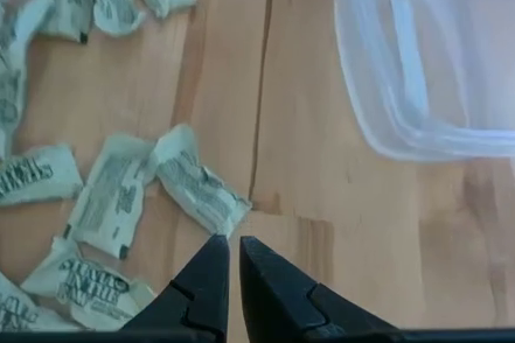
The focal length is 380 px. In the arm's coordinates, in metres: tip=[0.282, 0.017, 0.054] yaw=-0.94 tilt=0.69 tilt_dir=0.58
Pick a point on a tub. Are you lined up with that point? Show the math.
Tub: at (442, 64)
Spot straight below the gripper: (223, 281)
Offset right in the picture ≈ 0.129 m
Offset up in the picture ≈ 0.125 m
Picture right, in the arm's axes = (cos(yaw), sin(yaw)) = (cos(-0.94), sin(-0.94)) = (0.590, -0.808)
Picture up, in the arm's axes = (-sin(yaw), cos(yaw)) = (0.808, 0.590)
Move = offset right · picture right + offset up · picture up = 0.129 · (0.590, -0.808) + 0.125 · (0.808, 0.590) = (0.177, -0.030) m
New position = tip + move = (0.282, 0.017) + (0.177, -0.030) = (0.459, -0.013) m
Length of the move = √(0.177² + (-0.030)²) = 0.180 m
Lined up (within 0.02 m)? 0.180 ≥ 0.02, so no
